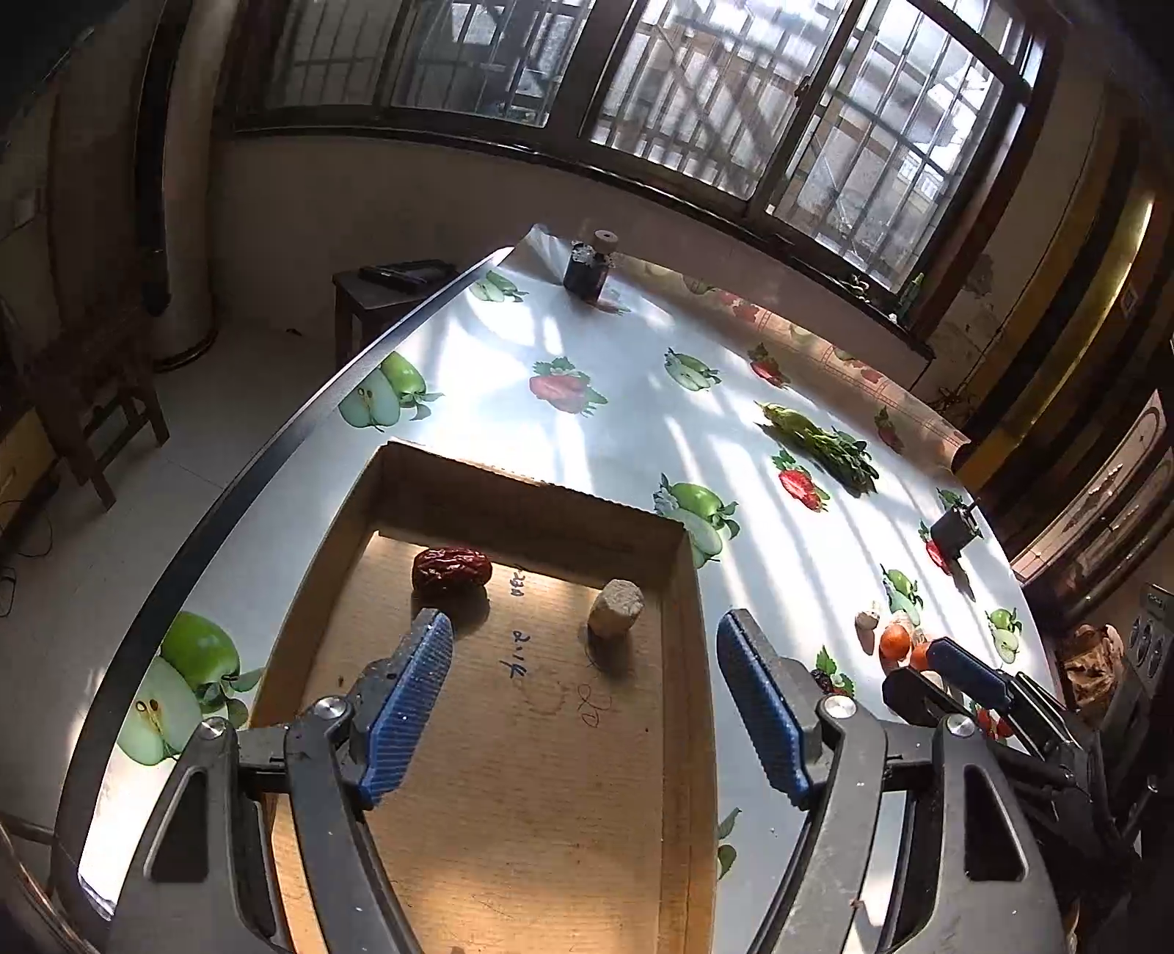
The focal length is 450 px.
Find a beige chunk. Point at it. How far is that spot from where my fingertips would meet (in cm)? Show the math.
Where the fingertips would meet: at (584, 612), depth ≈ 13.1 cm
Beige chunk: at (617, 604), depth ≈ 23.8 cm
Forward = object depth − fingertip depth = 23.8 − 13.1 = 10.7 cm
Right of the fingertips ≈ 1.7 cm
Down from the fingertips ≈ 2.4 cm
Distance = √(forward² + right² + down²) = √(10.7² + 1.7² + 2.4²) = 11.1 cm
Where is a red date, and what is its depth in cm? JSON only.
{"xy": [446, 568], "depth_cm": 22.2}
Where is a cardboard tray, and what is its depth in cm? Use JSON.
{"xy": [552, 816], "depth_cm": 17.6}
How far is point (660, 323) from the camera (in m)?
0.604
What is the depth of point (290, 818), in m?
0.131
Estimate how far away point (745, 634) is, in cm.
9.3
